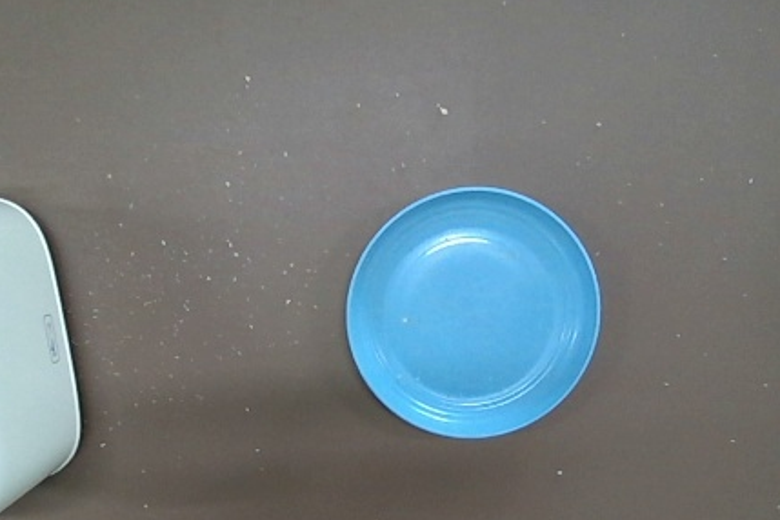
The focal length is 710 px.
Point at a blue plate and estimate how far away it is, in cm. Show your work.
Location: (473, 300)
Edge pixels: (348, 312), (599, 312)
Size in the image = 599 - 348 = 251 px
True size ≈ 19.6 cm
Depth = focal length * true size / size in the image = 710 * 19.6 / 251 = 55.4 cm
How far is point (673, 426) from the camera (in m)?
0.59
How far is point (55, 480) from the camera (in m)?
0.60
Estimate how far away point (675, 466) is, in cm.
59.3
